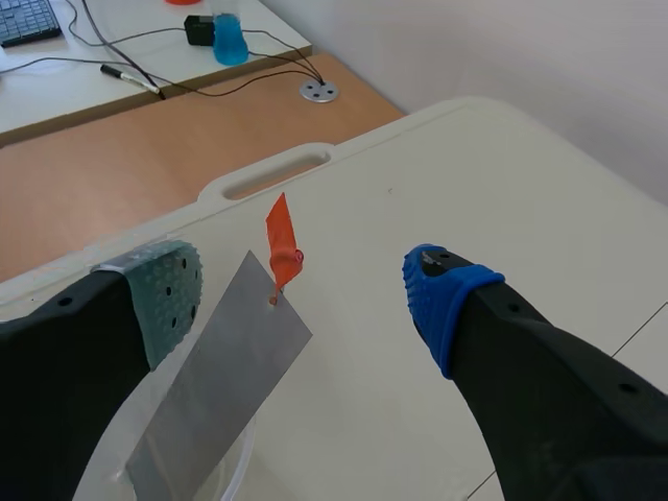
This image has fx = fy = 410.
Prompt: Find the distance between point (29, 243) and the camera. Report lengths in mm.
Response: The scene depth at point (29, 243) is 552 mm.

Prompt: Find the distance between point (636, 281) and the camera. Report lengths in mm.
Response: The scene depth at point (636, 281) is 313 mm.

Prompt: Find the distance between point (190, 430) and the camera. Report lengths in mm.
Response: The scene depth at point (190, 430) is 173 mm.

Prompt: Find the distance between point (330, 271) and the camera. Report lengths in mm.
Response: The scene depth at point (330, 271) is 299 mm.

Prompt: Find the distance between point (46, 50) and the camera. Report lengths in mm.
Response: The scene depth at point (46, 50) is 800 mm.

